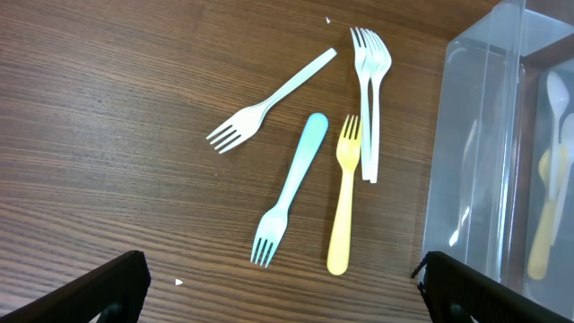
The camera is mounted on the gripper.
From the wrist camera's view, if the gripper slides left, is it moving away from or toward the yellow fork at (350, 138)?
away from
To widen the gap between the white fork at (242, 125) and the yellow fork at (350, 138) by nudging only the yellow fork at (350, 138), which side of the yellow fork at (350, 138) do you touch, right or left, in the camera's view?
left
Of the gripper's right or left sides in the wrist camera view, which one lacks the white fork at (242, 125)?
right
